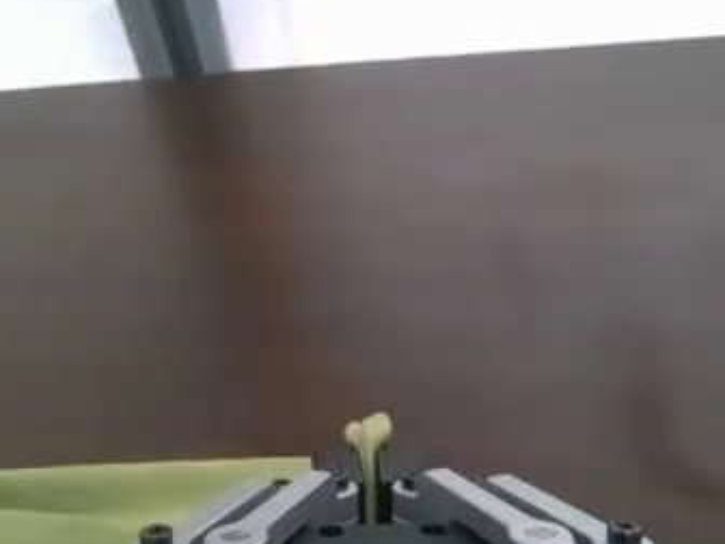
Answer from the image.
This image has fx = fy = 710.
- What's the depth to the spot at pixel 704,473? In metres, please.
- Roughly 0.217 m.
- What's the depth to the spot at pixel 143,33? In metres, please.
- 0.705 m or so.
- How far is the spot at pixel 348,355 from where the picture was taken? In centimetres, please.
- 27.6 cm, roughly.
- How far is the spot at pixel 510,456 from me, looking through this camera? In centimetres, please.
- It's 23.0 cm away.
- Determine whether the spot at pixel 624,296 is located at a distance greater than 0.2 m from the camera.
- yes
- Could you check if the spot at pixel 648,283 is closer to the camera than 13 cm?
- no
